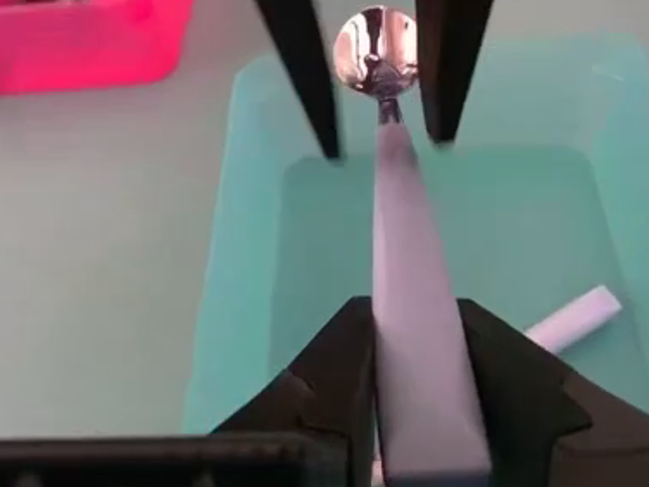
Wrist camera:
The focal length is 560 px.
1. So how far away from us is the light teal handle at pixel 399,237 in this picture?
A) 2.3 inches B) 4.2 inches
B
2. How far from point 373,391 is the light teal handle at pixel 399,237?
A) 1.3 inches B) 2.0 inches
A
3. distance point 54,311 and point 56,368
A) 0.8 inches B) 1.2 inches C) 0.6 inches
B
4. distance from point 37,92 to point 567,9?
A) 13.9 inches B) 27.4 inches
A
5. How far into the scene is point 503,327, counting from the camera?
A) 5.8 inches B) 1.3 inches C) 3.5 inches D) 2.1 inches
C
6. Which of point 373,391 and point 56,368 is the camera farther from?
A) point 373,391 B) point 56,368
B
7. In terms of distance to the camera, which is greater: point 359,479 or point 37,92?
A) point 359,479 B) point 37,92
B
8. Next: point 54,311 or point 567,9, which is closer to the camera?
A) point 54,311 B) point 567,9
A
